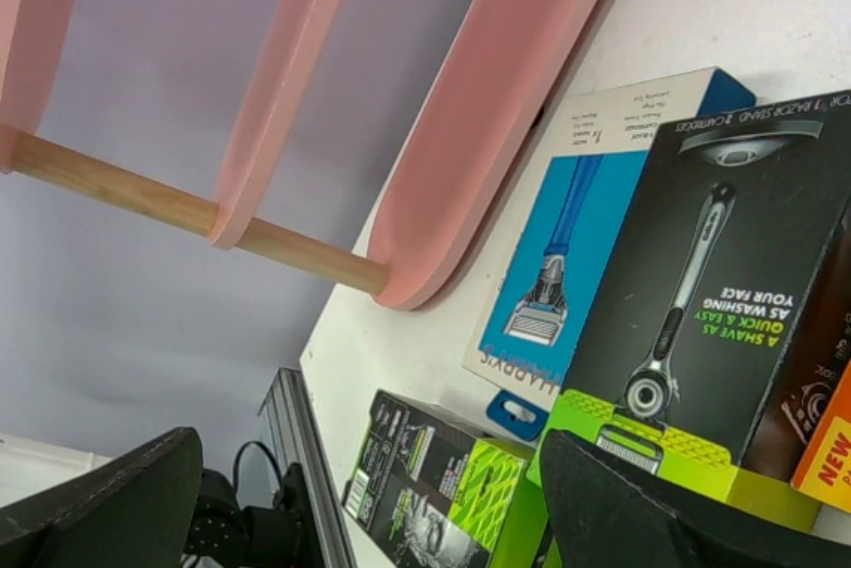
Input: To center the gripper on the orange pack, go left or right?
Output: Relative to the end effector, the orange pack falls on the right.
